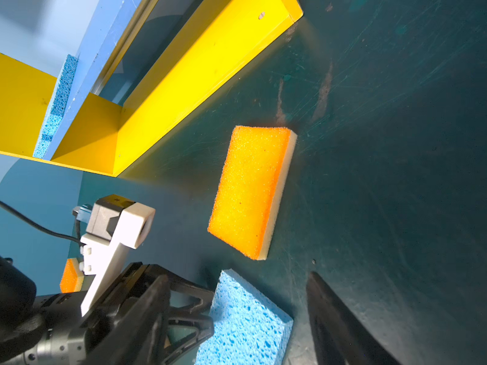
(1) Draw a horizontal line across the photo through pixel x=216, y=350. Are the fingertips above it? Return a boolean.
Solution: true
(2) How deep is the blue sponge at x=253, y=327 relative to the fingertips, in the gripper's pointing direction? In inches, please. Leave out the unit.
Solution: 1.5
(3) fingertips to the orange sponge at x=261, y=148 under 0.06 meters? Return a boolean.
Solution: false
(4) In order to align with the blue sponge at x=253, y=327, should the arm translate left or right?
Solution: right
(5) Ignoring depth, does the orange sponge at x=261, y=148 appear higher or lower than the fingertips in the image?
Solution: higher
